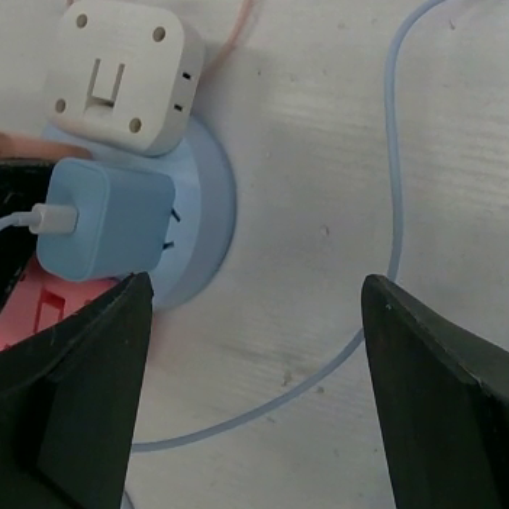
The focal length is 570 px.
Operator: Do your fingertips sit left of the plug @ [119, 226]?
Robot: no
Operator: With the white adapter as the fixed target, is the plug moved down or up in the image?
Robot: up
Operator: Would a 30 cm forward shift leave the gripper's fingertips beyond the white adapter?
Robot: yes
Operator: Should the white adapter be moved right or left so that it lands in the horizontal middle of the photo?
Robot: right
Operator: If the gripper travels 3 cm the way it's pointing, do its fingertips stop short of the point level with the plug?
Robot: yes
